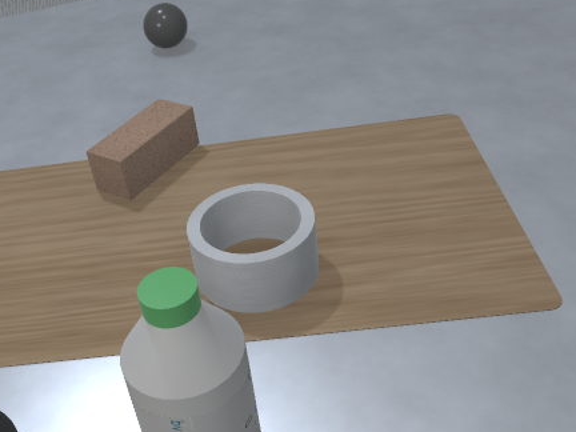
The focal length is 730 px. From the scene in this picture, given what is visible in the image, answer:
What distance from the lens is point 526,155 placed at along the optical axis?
0.67 metres

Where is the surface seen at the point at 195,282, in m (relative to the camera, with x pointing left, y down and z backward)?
(0.046, 0.032, -0.355)

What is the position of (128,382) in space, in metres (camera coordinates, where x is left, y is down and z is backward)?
(0.080, 0.084, -0.364)

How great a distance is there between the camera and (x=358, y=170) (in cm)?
66.9

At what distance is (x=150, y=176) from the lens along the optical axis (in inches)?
26.57

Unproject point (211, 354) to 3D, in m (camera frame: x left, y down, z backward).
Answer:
(0.038, 0.068, -0.359)

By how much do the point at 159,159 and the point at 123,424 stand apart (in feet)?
0.94

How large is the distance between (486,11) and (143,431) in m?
0.72

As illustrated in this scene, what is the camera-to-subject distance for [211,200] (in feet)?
1.86

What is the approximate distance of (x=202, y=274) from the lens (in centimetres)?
53.6

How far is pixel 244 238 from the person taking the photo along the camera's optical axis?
1.970 feet

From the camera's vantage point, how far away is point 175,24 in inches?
35.15

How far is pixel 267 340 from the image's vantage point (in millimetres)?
514

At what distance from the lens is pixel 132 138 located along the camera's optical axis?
0.66 metres
